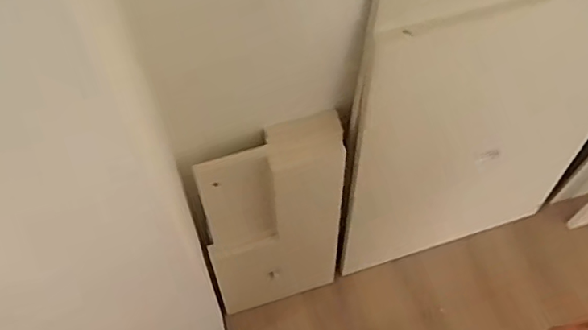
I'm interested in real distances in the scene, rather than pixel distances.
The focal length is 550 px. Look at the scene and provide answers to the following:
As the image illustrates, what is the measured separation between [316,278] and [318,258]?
10.5 centimetres

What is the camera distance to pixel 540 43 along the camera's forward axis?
122.4 cm

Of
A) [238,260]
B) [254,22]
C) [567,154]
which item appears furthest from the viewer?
[567,154]

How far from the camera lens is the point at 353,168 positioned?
43.33 inches

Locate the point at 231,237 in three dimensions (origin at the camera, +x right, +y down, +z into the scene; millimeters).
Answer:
(-134, 155, 1171)

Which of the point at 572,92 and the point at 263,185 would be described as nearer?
the point at 263,185

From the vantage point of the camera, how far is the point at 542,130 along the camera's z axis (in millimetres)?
1346

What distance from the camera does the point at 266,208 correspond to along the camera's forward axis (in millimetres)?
1119

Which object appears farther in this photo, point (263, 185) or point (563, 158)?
point (563, 158)

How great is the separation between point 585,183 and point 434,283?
492 millimetres

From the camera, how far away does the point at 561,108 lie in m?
1.304

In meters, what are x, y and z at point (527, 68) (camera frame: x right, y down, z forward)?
(0.516, -0.212, 1.260)

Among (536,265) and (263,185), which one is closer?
(263,185)

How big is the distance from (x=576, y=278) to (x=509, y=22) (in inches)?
29.03

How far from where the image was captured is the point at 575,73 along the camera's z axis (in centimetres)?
123.4

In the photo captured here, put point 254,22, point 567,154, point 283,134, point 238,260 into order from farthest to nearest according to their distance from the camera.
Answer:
1. point 567,154
2. point 238,260
3. point 283,134
4. point 254,22

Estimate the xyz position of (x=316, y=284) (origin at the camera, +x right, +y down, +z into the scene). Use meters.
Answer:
(0.056, 0.310, 1.406)

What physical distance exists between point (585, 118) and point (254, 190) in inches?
31.01

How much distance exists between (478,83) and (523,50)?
0.119 metres

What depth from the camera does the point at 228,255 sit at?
47.63 inches

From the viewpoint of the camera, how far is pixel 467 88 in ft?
4.339

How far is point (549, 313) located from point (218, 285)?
878 millimetres

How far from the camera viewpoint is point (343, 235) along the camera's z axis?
1.238m
